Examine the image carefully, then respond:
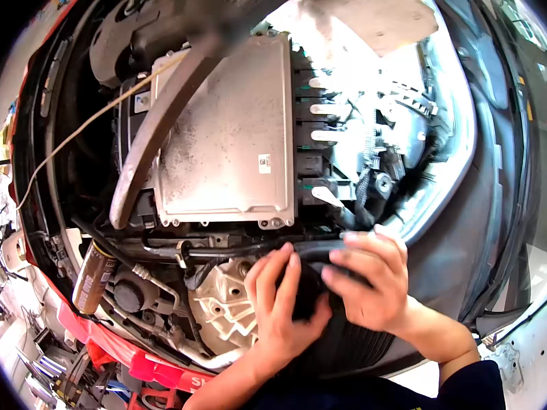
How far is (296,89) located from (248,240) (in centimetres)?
19.6

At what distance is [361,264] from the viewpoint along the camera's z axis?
0.555 feet

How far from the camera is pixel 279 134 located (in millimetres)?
203

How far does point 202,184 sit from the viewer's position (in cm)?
22.0

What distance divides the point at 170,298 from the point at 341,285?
1.253 feet

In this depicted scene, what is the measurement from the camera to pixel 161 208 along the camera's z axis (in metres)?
0.24

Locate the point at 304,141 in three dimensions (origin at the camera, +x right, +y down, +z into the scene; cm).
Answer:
(3.1, -6.5, 20.6)

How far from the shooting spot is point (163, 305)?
1.173ft

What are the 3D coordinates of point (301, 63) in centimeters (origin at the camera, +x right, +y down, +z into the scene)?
(2.7, -15.1, 18.6)

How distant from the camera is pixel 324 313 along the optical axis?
213 mm

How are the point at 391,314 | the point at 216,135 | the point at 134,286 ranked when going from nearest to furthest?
the point at 391,314 < the point at 216,135 < the point at 134,286

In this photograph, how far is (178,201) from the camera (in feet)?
0.75

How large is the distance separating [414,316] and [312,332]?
136 millimetres

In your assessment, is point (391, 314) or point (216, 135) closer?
point (391, 314)

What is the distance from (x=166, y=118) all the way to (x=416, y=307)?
1.195 feet

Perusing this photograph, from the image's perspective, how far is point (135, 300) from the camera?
30.6 cm

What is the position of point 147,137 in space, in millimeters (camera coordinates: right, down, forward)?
(-124, -67, 171)

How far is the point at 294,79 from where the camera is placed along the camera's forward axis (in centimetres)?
19.0

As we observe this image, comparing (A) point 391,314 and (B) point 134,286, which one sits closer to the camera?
(A) point 391,314

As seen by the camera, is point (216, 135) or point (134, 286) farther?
point (134, 286)

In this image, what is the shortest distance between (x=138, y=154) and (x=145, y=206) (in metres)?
0.09

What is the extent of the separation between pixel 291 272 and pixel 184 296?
0.954 feet

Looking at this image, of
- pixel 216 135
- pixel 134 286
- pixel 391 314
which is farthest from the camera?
pixel 134 286
